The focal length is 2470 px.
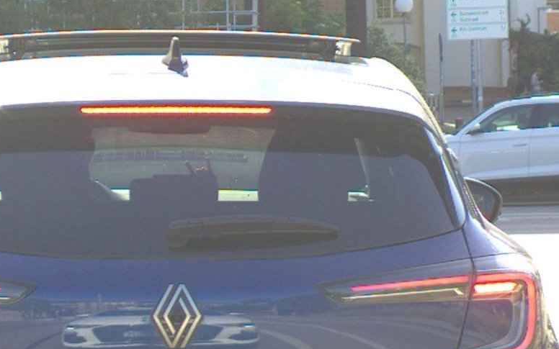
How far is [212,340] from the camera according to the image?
4.81 metres

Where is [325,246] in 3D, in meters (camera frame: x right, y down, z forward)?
(0.09, 0.14, 4.85)

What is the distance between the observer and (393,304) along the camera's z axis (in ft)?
16.3

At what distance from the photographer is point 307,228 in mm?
4908

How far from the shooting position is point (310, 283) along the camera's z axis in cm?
491

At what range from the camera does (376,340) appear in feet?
16.1

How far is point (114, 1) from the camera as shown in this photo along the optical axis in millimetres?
40876

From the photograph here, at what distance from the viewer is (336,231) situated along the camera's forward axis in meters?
5.03

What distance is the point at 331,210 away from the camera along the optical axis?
496cm

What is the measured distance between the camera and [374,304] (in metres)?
5.03
